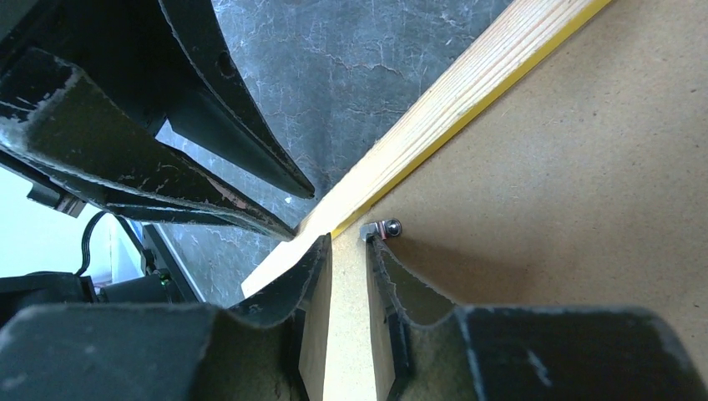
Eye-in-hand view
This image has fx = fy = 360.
Estimate the distance between the camera and the small metal clip at [382, 228].
From the lens, the small metal clip at [382, 228] is about 14.8 cm away.

Estimate the distance between the camera and point [690, 283].
From the lens, point [690, 283] is about 8.4 cm away.

Estimate the distance between the camera and the backing board at [568, 167].
From the lens, the backing board at [568, 167] is about 9.9 cm away.

Estimate the distance between the camera and point [231, 66].
From the lens, point [231, 66] is about 13.1 cm away.

Estimate the distance between the camera and point [205, 239].
From the lens, point [205, 239] is about 31.9 cm away.

Estimate the distance between the camera and point [145, 145].
From the lens, point [145, 145] is about 10.7 cm away.

How do point [336, 259] and point [462, 203] compare, which is closer to the camera?
Of point [336, 259] and point [462, 203], the lower depth value goes to point [462, 203].

